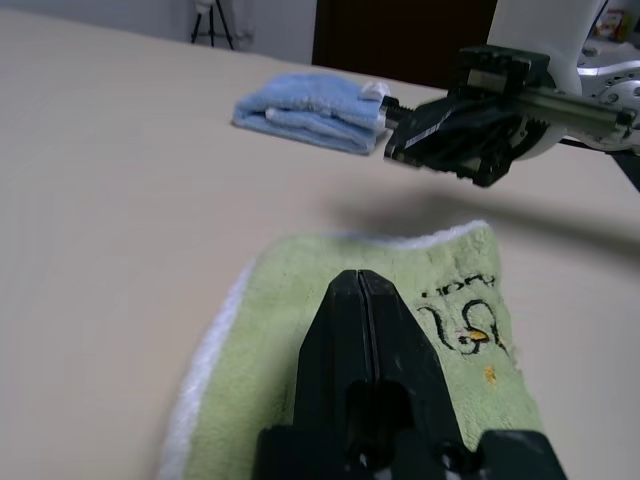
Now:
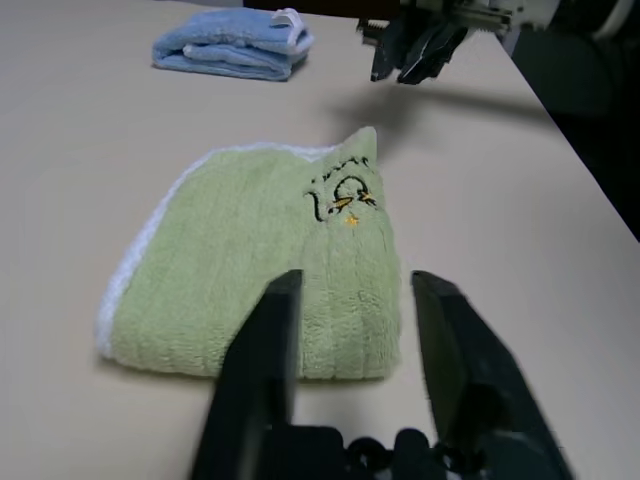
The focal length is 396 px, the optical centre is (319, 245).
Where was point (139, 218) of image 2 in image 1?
[204, 319]
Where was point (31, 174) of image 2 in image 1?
[97, 242]
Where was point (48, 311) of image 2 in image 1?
[87, 445]
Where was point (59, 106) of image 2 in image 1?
[136, 161]
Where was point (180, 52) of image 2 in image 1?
[262, 114]
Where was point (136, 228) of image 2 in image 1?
[199, 333]
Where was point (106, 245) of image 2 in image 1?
[164, 353]
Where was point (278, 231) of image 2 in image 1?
hidden
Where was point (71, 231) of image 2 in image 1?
[128, 326]
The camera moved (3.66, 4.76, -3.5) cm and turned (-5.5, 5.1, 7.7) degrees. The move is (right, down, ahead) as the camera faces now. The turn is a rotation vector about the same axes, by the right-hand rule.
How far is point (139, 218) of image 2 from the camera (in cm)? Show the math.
Match in image 1: (204, 319)
Lens distortion: small
Corrected for the turn = (204, 319) rotated by (5.5, -5.1, -7.7) degrees = (176, 299)
Shift in y = 299 − 218 = 81 px
Pixels from centre = 299 − 245 = 54 px
Depth = (focal length × move down − pixels from centre × move ahead) / shift = (396 × 4.76 − 54 × (-3.5)) / 81 = (1884.96 − (-189)) / 81 = 2073.96 / 81 = 25.6 cm
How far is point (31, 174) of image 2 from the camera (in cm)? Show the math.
Match in image 1: (97, 242)
Lens distortion: small
Corrected for the turn = (97, 242) rotated by (5.5, -5.1, -7.7) degrees = (47, 237)
Shift in y = 237 − 174 = 63 px
Pixels from centre = 237 − 245 = -8 px
Depth = (focal length × move down − pixels from centre × move ahead) / shift = (396 × 4.76 − (-8) × (-3.5)) / 63 = (1884.96 − 28) / 63 = 1856.96 / 63 = 29.5 cm
